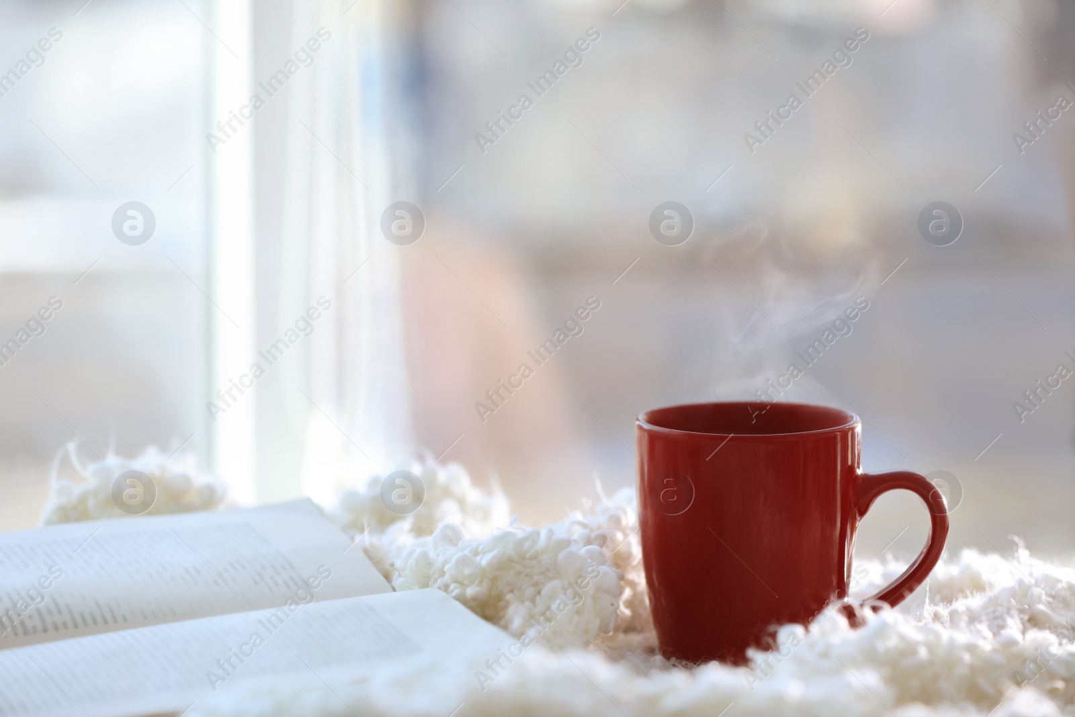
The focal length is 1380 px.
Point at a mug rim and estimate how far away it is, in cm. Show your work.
Location: (745, 403)
Edge pixels: (635, 420), (861, 420)
Apparent size = 861 - 635 = 226 px
Real size: about 8.6 cm
Depth = focal length * real size / apparent size = 1380 * 8.6 / 226 = 52.5 cm
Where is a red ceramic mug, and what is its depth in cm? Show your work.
Location: (758, 521)
Edge pixels: (644, 559), (926, 478)
Apparent size = sqrt((926 - 644)^2 + (559 - 478)^2) = 293 px
Real size: about 10.8 cm
Depth = focal length * real size / apparent size = 1380 * 10.8 / 293 = 50.9 cm
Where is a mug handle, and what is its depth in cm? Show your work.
Location: (935, 528)
Edge pixels: (903, 471), (913, 591)
Apparent size = sqrt((913 - 903)^2 + (591 - 471)^2) = 120 px
Real size: about 4.5 cm
Depth = focal length * real size / apparent size = 1380 * 4.5 / 120 = 51.8 cm
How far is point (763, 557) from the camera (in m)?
0.505
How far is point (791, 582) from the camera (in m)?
0.506
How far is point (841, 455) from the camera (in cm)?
51.0
